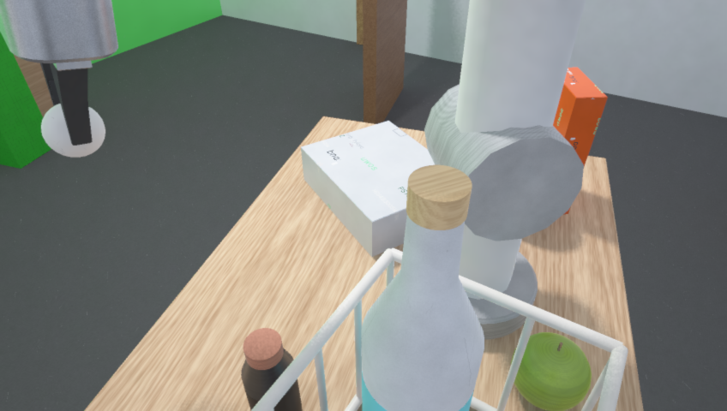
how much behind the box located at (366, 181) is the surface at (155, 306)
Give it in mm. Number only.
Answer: 1075
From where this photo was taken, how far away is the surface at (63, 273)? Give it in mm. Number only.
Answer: 1849
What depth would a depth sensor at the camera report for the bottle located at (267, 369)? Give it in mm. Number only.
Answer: 372
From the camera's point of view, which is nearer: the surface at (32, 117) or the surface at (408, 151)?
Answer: surface at (408, 151)
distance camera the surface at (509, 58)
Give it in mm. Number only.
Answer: 350
